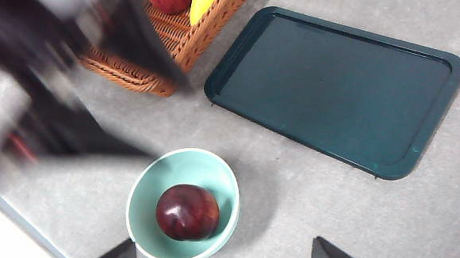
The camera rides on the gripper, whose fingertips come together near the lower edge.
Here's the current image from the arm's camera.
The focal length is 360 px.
Operator here: in the gripper camera, should I jog up or down to aim at the basket near [196, 44]?
Up
